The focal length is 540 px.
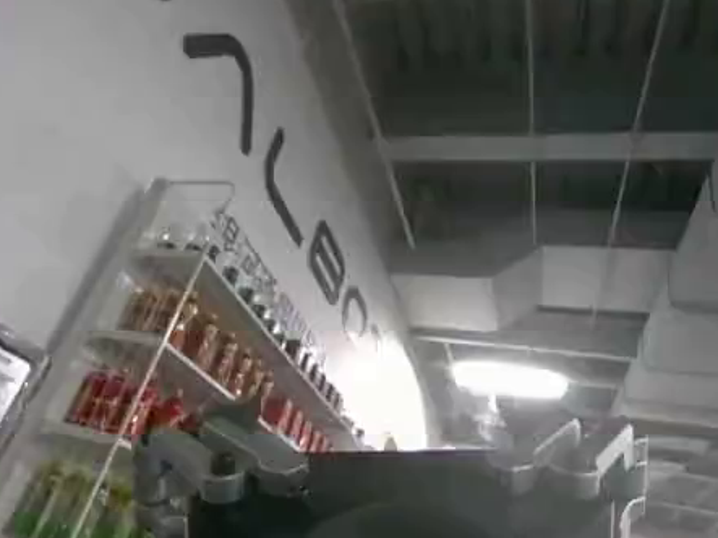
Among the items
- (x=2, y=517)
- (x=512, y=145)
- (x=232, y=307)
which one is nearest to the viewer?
(x=2, y=517)

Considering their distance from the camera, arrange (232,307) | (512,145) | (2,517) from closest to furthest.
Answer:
(2,517), (232,307), (512,145)

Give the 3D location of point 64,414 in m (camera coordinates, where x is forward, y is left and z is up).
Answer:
(1.738, 0.967, -0.475)

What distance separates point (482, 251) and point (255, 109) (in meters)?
2.801

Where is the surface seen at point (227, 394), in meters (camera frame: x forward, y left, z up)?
(2.037, 0.501, -0.478)

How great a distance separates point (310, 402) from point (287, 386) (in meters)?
0.240

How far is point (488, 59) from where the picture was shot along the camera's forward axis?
410.6 centimetres

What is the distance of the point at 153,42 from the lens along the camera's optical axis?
2182 mm

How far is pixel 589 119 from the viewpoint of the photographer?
366.8 cm

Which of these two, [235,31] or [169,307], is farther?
[235,31]

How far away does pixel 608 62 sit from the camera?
3834 mm

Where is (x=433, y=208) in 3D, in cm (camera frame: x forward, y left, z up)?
(554.5, -76.6, 62.3)

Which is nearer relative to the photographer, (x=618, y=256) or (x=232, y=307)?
(x=232, y=307)

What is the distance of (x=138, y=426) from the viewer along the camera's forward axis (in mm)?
1748

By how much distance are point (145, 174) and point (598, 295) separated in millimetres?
4379

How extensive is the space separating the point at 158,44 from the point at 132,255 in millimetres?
906

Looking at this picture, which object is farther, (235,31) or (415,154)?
(415,154)

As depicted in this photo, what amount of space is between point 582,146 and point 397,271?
7.017 feet

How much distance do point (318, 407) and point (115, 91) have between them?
6.356 ft

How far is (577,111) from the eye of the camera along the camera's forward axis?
3.735 metres

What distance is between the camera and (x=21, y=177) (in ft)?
5.499

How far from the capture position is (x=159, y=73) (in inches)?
87.81

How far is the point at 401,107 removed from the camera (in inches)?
174.53
